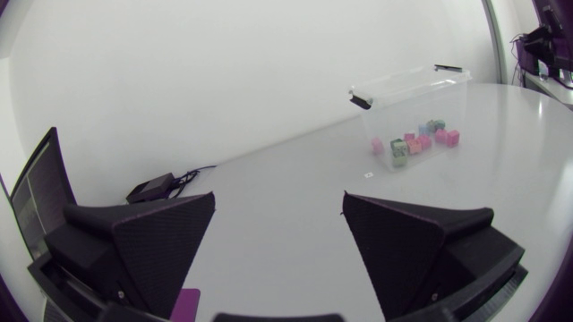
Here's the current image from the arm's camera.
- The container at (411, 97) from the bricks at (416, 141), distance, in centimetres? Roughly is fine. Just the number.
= 12
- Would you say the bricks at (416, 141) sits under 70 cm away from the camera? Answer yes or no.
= Yes.
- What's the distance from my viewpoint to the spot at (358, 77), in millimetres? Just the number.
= 712
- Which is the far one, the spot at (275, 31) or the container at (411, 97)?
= spot at (275, 31)
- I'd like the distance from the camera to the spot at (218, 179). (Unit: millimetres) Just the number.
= 683
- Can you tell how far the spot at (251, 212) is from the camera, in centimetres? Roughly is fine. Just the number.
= 45
